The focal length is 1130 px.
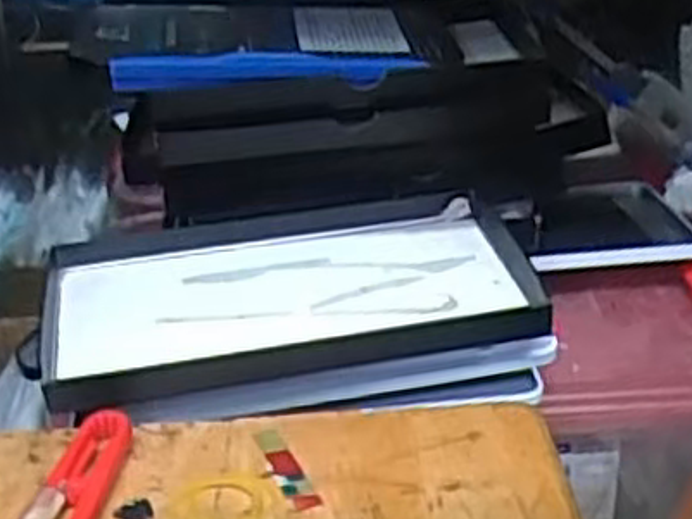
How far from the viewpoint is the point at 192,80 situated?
0.478 meters

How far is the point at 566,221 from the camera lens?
1.877 ft

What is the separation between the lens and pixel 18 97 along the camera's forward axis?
0.819m

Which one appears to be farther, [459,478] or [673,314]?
[673,314]

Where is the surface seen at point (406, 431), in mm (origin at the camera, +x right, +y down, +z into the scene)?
(21, 60, 400)

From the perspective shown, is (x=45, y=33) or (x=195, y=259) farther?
(x=45, y=33)

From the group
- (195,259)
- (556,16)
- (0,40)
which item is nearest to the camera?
(195,259)

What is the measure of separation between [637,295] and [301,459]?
0.740 ft

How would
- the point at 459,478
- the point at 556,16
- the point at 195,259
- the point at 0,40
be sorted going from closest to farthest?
the point at 459,478
the point at 195,259
the point at 556,16
the point at 0,40

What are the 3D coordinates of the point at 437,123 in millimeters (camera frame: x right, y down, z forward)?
(40, -60, 500)

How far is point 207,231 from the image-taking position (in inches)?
19.30

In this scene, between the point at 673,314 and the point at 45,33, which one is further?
the point at 45,33

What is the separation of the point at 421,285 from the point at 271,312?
0.063m

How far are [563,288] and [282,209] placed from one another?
14.3 centimetres

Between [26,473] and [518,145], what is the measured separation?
0.855 ft

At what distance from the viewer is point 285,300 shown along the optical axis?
45.7 centimetres

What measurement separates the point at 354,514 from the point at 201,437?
0.221ft

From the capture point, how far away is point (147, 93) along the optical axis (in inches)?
18.84

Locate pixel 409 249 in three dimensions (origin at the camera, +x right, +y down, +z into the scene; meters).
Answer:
(0.027, -0.005, 0.491)

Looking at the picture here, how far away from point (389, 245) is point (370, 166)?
4.0cm

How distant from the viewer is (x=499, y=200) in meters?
0.529

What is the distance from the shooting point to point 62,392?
397mm

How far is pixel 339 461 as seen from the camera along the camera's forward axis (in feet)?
1.265
